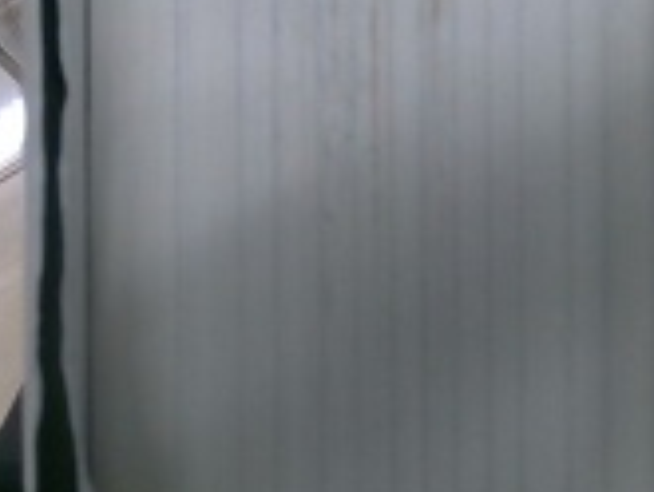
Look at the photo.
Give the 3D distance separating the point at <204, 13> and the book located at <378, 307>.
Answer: roughly 0.024 m
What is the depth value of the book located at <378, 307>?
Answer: roughly 0.062 m
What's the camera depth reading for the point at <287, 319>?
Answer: roughly 0.061 m
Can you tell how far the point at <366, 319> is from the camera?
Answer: roughly 0.062 m
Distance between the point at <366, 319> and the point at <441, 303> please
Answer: roughly 0.005 m
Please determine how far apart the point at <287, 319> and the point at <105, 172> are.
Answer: roughly 0.017 m
